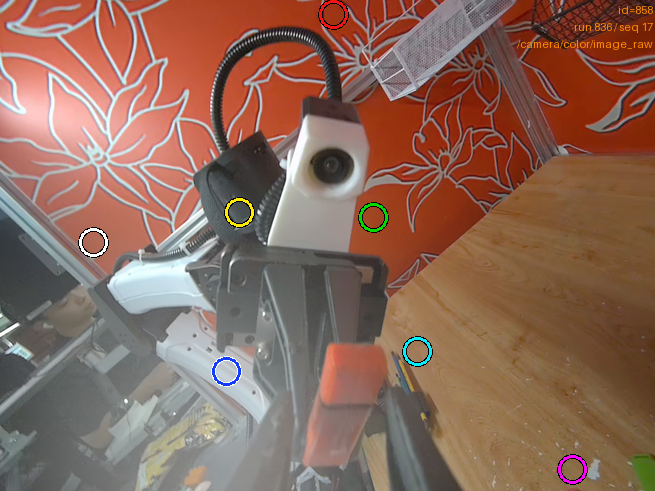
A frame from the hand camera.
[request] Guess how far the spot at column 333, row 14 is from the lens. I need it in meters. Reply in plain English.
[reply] The camera sees the spot at column 333, row 14 at a depth of 0.647 metres.
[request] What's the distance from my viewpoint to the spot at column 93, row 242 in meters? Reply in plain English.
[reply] The spot at column 93, row 242 appears at a camera distance of 0.695 metres.
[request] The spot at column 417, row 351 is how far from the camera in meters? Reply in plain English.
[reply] In this image, the depth of the spot at column 417, row 351 is roughly 0.575 metres.
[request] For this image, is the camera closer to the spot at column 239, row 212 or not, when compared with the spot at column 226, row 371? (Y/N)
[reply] Y
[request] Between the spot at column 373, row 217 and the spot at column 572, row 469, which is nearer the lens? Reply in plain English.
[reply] Of the spot at column 572, row 469 and the spot at column 373, row 217, the shallower in depth is the spot at column 572, row 469.
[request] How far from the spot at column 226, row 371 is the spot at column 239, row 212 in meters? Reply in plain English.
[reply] The segment joining the spot at column 239, row 212 and the spot at column 226, row 371 has a length of 0.320 metres.
